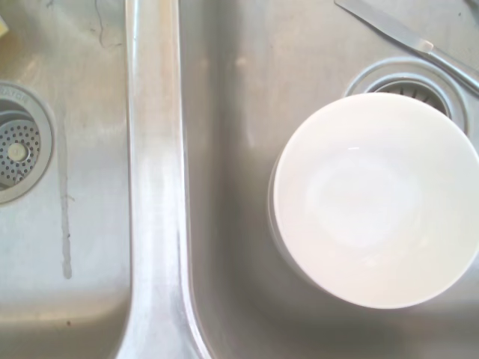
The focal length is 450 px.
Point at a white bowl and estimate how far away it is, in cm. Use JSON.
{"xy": [373, 201], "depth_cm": 34.3}
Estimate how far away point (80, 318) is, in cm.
39.9
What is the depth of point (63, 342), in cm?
38.8
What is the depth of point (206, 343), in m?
0.223
